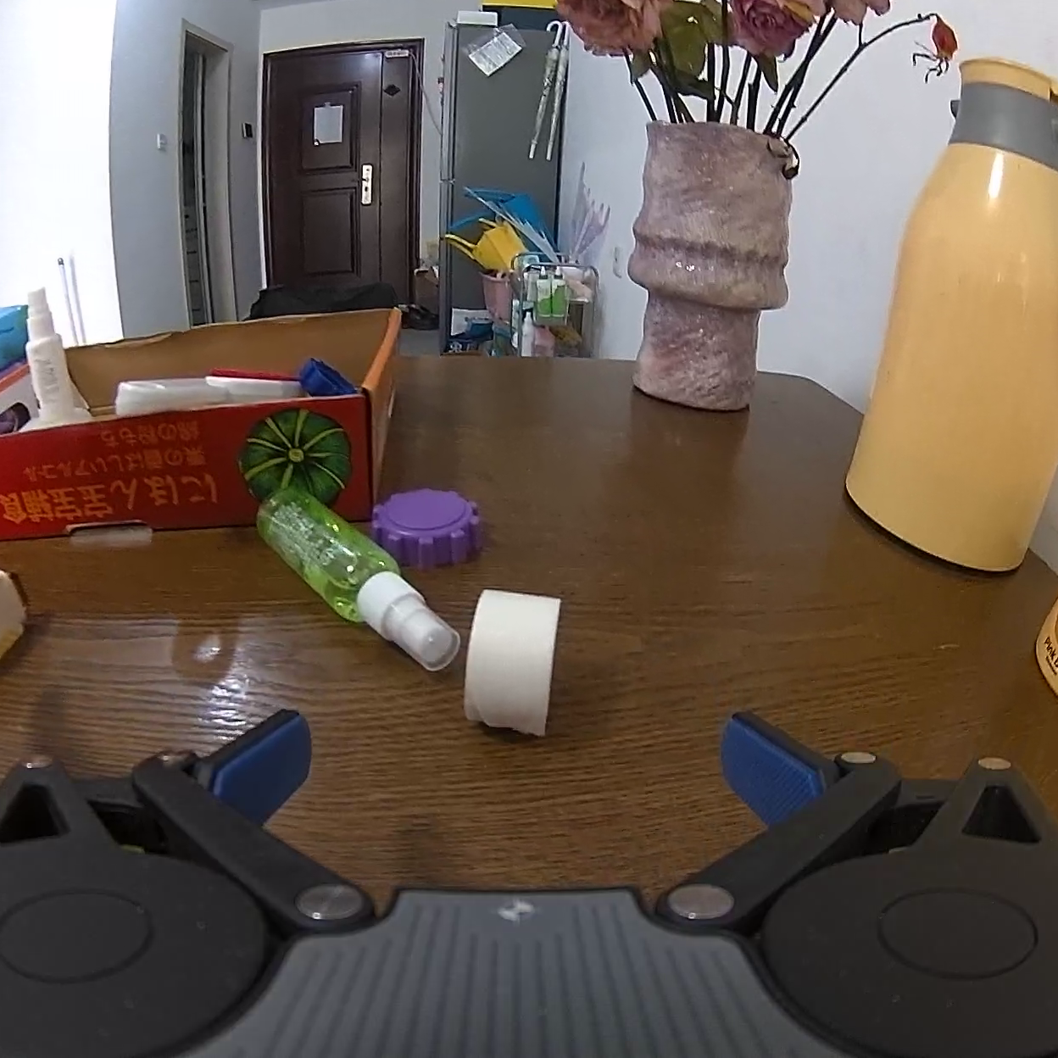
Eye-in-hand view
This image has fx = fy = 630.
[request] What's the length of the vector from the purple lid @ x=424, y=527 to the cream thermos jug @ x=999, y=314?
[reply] About 32.8 centimetres
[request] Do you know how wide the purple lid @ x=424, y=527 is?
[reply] About 5.2 centimetres
